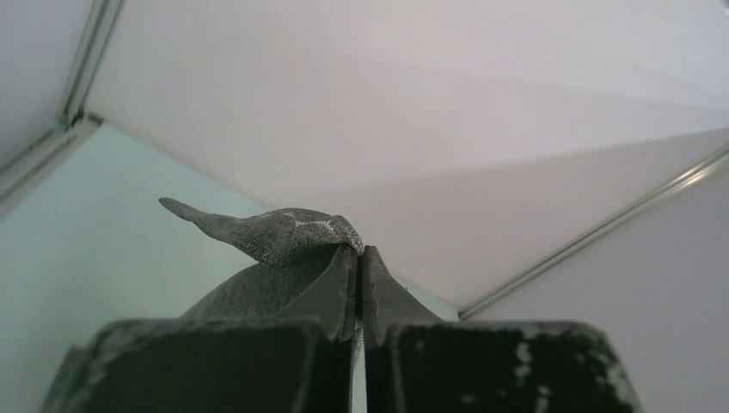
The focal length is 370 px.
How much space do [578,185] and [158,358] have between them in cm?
103.8

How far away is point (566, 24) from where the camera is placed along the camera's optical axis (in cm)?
66.0

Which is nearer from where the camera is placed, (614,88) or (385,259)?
(614,88)

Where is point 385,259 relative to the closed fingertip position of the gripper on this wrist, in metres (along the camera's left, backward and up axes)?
(-0.057, -0.914, -0.130)

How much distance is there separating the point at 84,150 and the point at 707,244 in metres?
1.315

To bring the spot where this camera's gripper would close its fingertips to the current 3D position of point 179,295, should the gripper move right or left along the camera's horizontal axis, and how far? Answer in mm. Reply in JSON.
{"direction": "left", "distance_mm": 322}

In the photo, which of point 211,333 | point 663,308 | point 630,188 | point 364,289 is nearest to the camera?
point 211,333

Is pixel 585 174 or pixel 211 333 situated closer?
pixel 211 333

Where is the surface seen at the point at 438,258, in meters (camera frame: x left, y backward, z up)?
(-0.211, -1.073, -0.147)

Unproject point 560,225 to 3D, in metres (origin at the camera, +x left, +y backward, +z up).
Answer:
(-0.531, -1.003, -0.049)

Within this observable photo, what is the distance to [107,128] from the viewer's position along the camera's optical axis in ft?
2.445

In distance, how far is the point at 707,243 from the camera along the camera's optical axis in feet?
2.705

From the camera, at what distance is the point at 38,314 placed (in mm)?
489

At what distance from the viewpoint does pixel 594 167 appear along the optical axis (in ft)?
2.873

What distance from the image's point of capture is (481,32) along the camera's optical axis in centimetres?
66.7

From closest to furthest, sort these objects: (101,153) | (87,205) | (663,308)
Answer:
(87,205) < (101,153) < (663,308)

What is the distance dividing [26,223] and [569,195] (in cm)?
109.5

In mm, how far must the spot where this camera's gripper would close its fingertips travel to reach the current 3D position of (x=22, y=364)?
545

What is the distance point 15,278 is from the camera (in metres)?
0.497

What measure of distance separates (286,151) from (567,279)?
2.743 feet

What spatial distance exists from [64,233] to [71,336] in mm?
169

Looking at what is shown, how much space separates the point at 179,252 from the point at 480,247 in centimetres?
76.3

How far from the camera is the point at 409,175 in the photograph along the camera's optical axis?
0.877 m

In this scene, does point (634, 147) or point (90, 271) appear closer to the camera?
point (90, 271)

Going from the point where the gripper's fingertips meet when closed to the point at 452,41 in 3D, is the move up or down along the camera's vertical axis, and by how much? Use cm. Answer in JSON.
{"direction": "up", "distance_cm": 32.4}

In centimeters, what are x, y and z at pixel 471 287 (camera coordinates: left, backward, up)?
(-33.4, -117.0, -25.3)

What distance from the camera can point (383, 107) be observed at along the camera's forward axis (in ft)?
2.508
